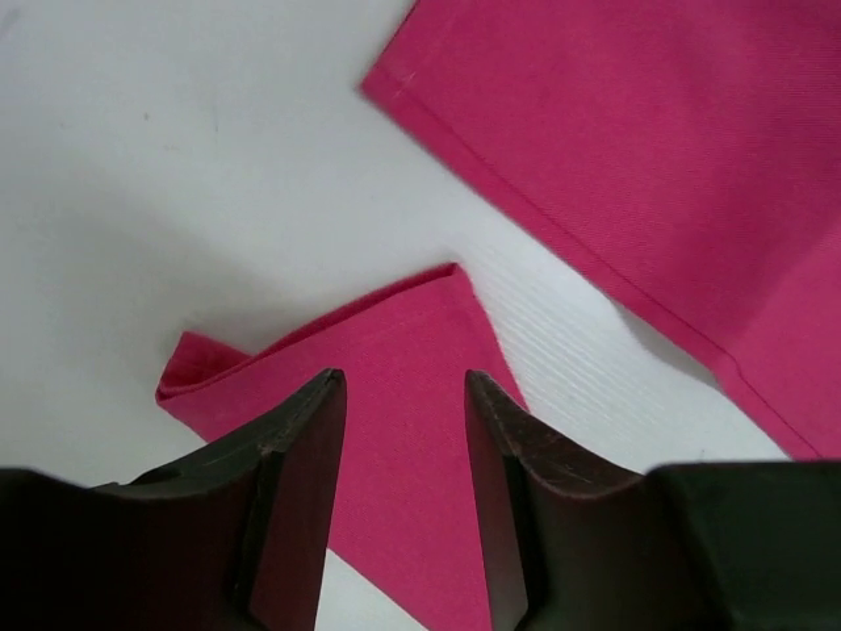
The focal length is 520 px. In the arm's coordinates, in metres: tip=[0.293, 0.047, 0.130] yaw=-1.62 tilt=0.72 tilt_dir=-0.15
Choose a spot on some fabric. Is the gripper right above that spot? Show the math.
Fabric: at (659, 137)
Going straight down, the gripper lands at: (392, 316)
Offset right in the picture ≈ 0.136 m
Offset up in the picture ≈ 0.089 m
Picture right, in the arm's axes = (cos(yaw), sin(yaw)) = (cos(-1.62), sin(-1.62)) = (-0.049, -0.999)
Picture up, in the arm's axes = (-sin(yaw), cos(yaw)) = (0.999, -0.049)
Move = offset right × picture right + offset up × picture up = 0.136 × (-0.049, -0.999) + 0.089 × (0.999, -0.049) = (0.082, -0.140) m
New position = tip + move = (0.293, 0.047) + (0.082, -0.140) = (0.375, -0.093) m
Distance to move = √(0.082² + (-0.140)²) = 0.162 m
Lined up (within 0.02 m)? 0.162 ≥ 0.02, so no
